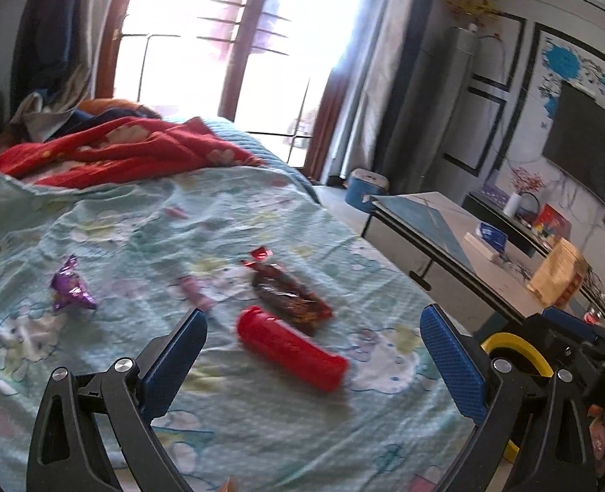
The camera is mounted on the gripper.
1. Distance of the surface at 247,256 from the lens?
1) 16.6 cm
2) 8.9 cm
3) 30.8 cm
3
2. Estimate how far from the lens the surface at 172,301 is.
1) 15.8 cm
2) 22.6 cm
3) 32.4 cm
2
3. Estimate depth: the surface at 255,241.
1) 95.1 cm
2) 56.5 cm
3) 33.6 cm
3
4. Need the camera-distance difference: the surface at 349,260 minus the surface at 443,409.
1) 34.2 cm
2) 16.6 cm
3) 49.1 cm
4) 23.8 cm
2
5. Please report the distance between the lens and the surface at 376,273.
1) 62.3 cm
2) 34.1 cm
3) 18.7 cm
2
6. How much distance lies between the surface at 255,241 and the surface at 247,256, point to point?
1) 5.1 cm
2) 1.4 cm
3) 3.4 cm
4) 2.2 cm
3
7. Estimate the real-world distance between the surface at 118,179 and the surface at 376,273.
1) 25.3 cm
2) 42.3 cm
2
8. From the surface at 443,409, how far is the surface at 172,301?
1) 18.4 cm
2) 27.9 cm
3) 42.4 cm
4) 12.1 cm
2
